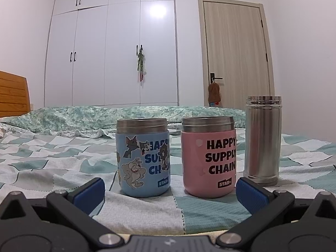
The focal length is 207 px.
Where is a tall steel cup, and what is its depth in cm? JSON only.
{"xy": [262, 140], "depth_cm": 30.3}
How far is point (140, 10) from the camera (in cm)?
227.6
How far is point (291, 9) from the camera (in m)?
1.757
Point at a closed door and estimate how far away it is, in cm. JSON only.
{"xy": [235, 54], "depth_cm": 235.2}
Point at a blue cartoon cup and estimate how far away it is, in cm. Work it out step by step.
Pixel: (143, 158)
Edge pixels: (116, 158), (169, 156)
Span in the image = √((169 - 116)² + (158 - 156)²) = 53 px
Actual span ≈ 7.7 cm
Distance from the camera = focal length · actual span / span in the image = 207 · 7.7 / 53 = 30.1 cm
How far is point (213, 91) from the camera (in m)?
2.332
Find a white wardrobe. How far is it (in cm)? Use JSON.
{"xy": [116, 41], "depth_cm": 229.3}
